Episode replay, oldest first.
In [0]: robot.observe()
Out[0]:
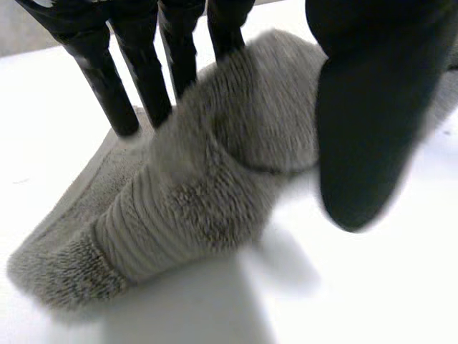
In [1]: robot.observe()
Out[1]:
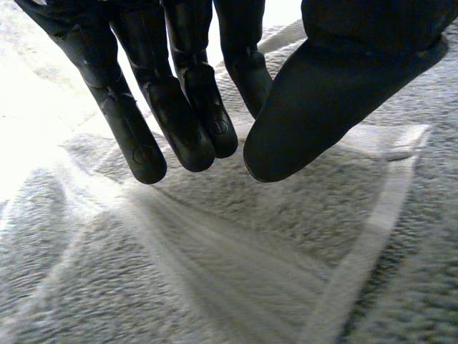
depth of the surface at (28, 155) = 0.526 metres
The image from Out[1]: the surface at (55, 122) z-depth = 0.543 metres
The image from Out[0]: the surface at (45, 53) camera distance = 0.593 metres
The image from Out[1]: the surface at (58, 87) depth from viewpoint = 0.535 metres
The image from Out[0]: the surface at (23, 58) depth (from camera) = 0.579 metres
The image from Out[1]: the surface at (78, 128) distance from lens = 0.566 metres
